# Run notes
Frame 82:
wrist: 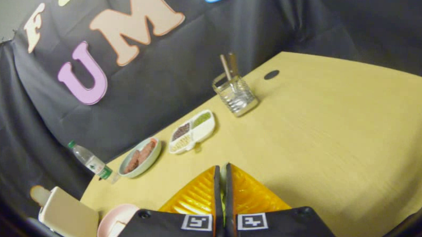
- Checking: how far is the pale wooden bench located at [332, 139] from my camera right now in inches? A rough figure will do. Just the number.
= 9
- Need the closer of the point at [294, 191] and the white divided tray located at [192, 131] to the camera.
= point at [294, 191]
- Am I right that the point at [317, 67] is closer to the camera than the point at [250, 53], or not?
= yes
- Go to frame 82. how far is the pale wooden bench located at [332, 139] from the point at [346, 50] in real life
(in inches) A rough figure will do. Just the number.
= 31
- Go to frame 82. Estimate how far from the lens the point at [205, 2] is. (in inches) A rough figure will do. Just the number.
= 24
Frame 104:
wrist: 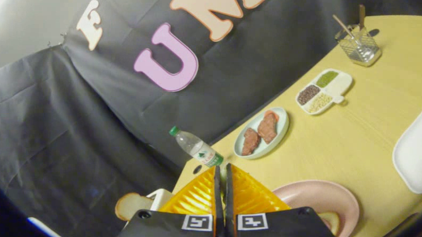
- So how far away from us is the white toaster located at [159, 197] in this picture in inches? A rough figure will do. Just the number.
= 12
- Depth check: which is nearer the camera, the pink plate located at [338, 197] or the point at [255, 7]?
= pink plate located at [338, 197]
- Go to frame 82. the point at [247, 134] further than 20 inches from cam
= no
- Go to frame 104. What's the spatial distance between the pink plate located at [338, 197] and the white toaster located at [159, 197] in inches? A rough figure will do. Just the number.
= 12
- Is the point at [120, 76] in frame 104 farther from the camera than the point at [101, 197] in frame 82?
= yes
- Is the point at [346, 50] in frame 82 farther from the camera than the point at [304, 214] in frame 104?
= yes
